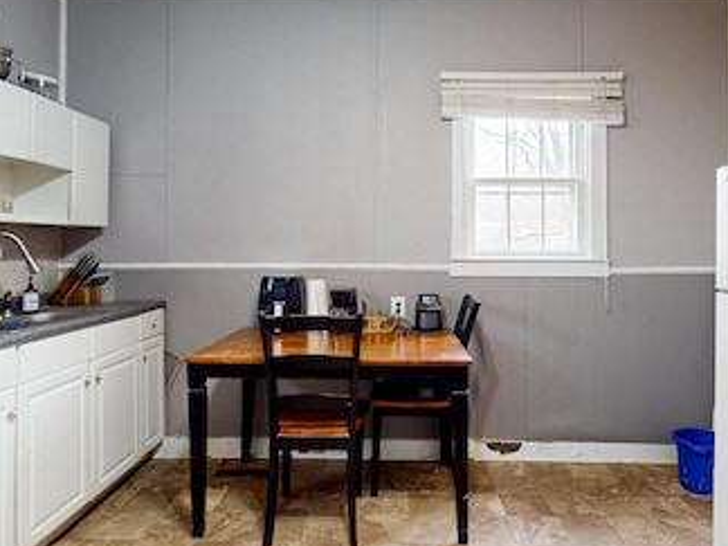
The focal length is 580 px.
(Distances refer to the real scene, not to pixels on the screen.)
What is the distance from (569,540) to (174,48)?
3.28 meters

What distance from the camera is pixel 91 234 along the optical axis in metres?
3.45

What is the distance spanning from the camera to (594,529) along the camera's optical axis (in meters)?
2.63

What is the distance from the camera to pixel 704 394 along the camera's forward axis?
329cm

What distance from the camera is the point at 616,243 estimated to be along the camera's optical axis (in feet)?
10.8

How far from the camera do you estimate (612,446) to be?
11.0 feet

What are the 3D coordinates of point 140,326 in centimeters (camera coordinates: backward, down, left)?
(-315, 27, 117)

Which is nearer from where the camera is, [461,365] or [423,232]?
[461,365]

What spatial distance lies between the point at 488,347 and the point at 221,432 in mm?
1628

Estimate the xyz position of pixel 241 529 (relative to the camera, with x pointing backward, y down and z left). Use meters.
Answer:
(-2.67, 1.11, 0.53)

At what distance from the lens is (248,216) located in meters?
3.41

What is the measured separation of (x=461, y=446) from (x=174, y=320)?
6.11 feet

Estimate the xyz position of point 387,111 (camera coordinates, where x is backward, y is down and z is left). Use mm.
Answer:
(-3328, -957, -145)

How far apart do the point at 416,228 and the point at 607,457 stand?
1.71 m

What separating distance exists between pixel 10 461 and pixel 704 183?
142 inches

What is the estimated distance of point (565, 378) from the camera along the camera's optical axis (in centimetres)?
335

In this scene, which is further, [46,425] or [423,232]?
[423,232]

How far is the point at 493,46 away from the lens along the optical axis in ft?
10.7

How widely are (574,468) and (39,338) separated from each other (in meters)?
2.75

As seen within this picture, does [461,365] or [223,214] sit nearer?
[461,365]

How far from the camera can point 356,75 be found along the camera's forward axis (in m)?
3.32
